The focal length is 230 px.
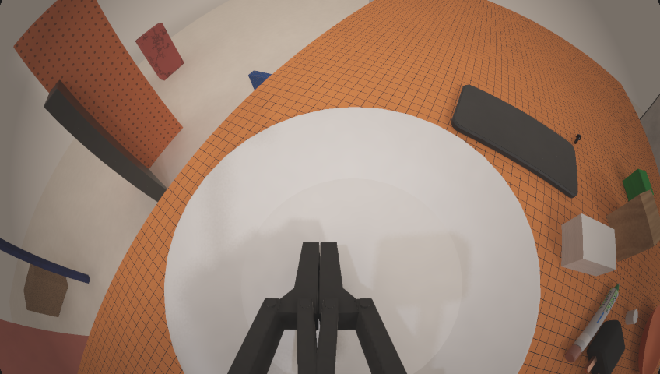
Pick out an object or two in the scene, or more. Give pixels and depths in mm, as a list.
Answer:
- plate (387,230): 151 mm
- block (581,244): 102 mm
- phone (517,138): 169 mm

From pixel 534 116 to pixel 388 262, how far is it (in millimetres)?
243

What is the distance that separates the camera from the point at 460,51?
25.2 centimetres

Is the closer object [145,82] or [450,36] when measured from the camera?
[450,36]

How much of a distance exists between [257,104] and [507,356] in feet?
0.988

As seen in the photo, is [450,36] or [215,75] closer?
[450,36]

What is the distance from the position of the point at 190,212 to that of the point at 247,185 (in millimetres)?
49

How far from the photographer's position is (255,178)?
17.0 centimetres

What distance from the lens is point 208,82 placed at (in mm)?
1784

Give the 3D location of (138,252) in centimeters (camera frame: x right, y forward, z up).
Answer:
(-17.9, 16.3, -6.2)

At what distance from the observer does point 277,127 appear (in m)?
0.177

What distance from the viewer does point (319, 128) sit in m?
0.178

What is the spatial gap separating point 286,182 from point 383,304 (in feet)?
0.353

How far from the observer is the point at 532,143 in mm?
165

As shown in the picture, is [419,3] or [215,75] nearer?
[419,3]

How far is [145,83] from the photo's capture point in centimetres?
108.7

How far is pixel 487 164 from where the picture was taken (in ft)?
0.471

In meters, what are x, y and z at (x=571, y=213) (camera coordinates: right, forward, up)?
(0.228, 0.135, -0.025)
